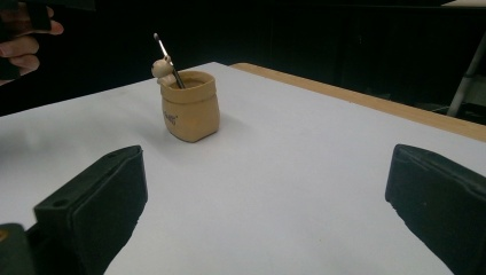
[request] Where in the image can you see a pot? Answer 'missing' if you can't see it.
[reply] [190, 105]
